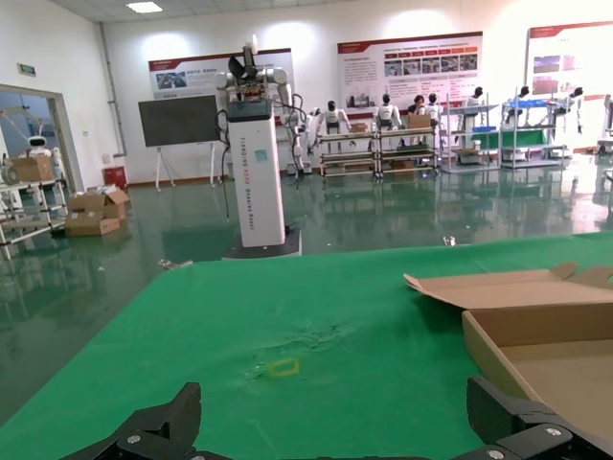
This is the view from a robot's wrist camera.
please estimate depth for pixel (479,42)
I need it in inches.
Approx. 244.9 in.

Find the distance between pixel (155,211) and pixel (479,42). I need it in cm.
Approx. 583.1 cm.

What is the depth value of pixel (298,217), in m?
Approx. 4.170 m.

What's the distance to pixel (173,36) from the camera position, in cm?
Approx. 642.4 cm.

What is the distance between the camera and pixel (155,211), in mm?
Approx. 5104 mm.

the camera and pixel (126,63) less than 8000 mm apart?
Yep.

